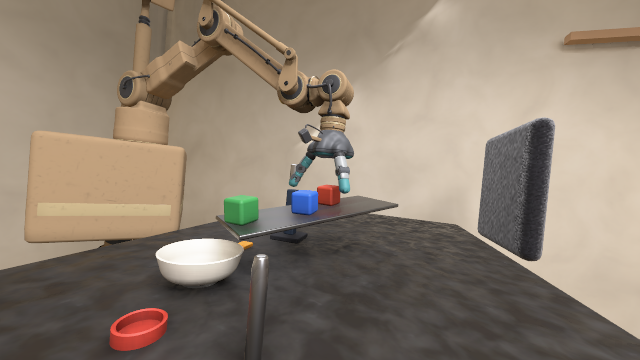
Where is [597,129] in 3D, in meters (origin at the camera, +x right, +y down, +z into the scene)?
(1.765, -0.321, 1.514)

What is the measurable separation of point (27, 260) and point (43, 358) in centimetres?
237.5

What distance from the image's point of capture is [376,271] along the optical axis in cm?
50.2

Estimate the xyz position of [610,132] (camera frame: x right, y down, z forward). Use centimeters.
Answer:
(182.6, -29.9, 149.6)

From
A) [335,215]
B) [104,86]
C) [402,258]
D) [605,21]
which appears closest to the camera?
[335,215]

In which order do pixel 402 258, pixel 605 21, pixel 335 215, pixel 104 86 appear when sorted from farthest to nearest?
pixel 104 86 > pixel 605 21 > pixel 402 258 > pixel 335 215

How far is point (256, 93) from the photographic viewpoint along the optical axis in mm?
2210

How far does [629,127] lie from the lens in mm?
1471

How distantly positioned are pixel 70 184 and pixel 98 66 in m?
2.059

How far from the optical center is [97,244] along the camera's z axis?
6.865 ft

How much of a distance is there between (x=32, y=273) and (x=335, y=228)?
72.6 centimetres

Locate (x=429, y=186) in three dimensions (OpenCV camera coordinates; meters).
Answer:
(0.822, 0.049, 1.787)

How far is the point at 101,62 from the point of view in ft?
6.568

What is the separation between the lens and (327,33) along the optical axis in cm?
202.2

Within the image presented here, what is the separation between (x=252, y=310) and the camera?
0.698 feet

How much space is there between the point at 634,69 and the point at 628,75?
0.044 meters

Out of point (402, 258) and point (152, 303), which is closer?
point (152, 303)

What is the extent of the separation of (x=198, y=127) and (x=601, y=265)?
330.4 centimetres

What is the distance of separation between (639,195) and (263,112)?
2.676 m

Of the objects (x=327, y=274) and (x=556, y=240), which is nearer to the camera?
(x=327, y=274)

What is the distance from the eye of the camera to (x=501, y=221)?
3.315ft

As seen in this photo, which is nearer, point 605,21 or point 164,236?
point 164,236

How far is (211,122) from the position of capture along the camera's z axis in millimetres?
2348
